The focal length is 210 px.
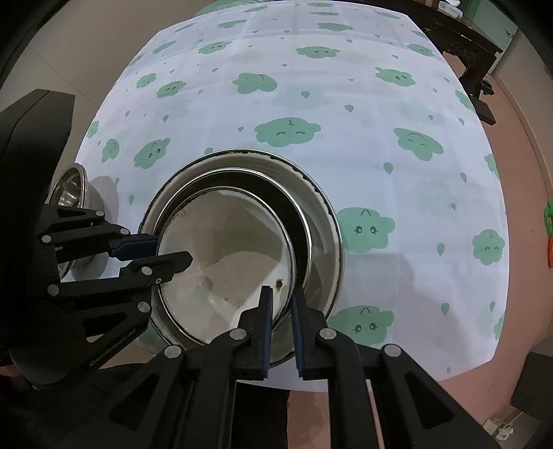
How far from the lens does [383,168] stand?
197 millimetres

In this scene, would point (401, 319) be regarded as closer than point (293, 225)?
No

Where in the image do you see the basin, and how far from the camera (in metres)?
(321, 214), 0.135 metres

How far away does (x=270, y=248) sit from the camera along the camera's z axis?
0.167 m

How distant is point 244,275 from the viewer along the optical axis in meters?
0.171

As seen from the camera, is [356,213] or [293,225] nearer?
[293,225]

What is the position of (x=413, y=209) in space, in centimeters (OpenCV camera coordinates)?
(13.8, -3.0, 18.6)

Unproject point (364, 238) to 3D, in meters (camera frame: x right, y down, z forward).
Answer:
(0.081, 0.000, 0.189)

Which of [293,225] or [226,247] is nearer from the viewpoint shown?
[293,225]

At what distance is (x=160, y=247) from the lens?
0.143m

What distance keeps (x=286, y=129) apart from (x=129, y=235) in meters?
0.192

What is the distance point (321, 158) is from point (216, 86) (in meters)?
0.200

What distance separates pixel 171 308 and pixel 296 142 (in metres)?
0.202

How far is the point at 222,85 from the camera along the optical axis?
0.246 meters

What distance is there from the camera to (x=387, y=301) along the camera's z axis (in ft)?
0.578

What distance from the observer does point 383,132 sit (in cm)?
20.3

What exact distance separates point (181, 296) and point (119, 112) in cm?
40.9

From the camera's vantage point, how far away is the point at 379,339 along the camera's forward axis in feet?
0.561

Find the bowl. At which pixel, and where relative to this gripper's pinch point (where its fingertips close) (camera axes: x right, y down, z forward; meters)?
[225, 263], offset (-0.046, -0.015, 0.046)
